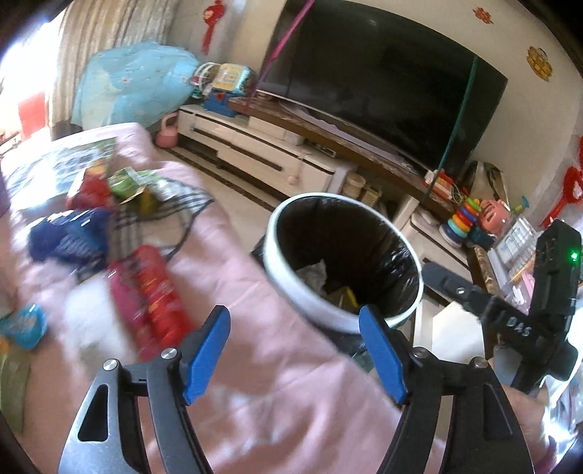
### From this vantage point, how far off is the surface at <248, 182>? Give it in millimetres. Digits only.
1209

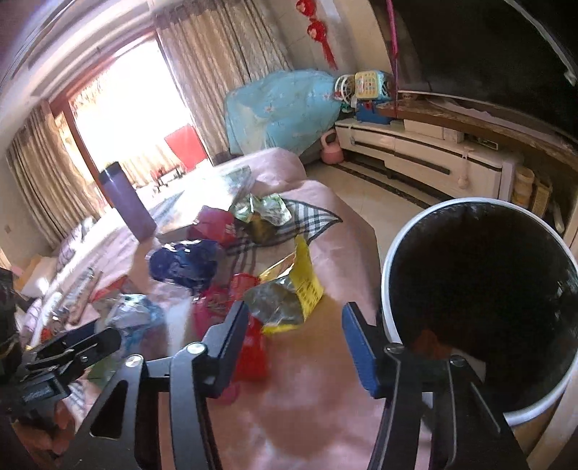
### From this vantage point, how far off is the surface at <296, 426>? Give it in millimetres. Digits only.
109

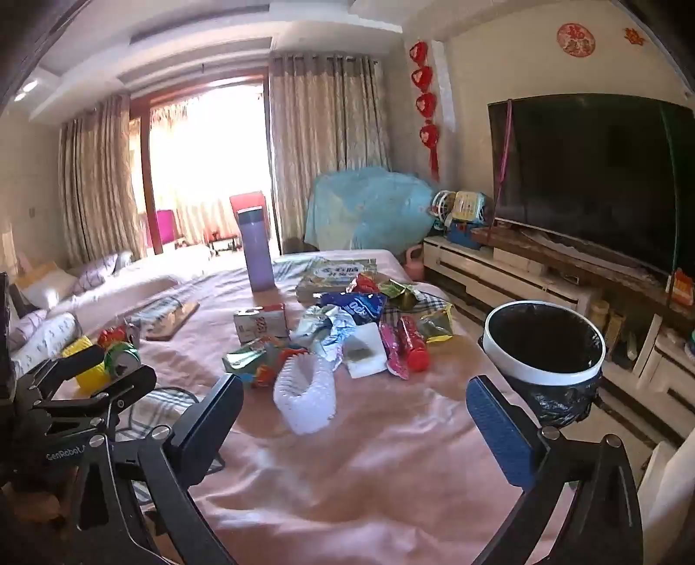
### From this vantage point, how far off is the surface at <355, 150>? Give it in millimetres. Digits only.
2339

